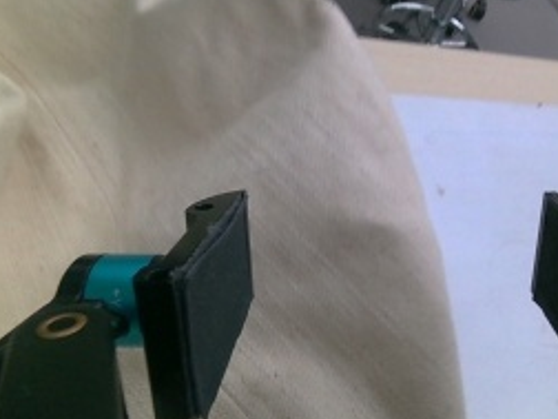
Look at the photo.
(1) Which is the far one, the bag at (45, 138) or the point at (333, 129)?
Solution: bag at (45, 138)
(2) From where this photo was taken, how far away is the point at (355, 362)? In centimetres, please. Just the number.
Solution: 11.3
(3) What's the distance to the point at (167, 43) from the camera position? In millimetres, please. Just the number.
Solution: 162
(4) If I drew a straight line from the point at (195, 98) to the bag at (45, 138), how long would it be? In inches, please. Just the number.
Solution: 2.8
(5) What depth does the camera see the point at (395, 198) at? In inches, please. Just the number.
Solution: 4.8
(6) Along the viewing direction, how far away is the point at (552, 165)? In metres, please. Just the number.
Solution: 0.252
